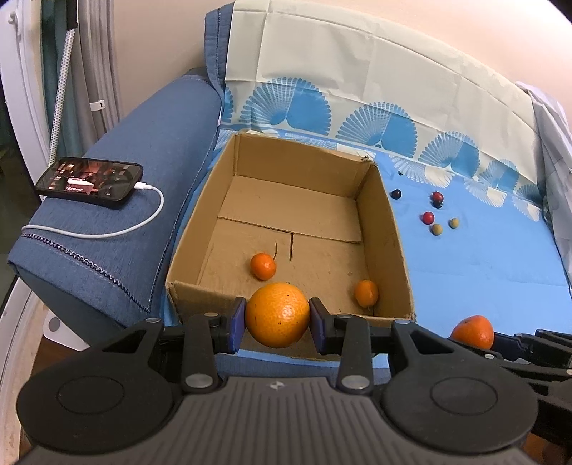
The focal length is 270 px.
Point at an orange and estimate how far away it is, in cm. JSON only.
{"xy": [277, 317], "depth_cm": 12.3}
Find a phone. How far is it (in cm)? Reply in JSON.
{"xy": [106, 183], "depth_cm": 28.0}
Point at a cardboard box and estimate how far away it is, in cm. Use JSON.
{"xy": [314, 207], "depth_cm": 52.3}
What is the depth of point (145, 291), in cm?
30.5
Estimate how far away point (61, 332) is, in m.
0.647
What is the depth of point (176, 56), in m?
0.741
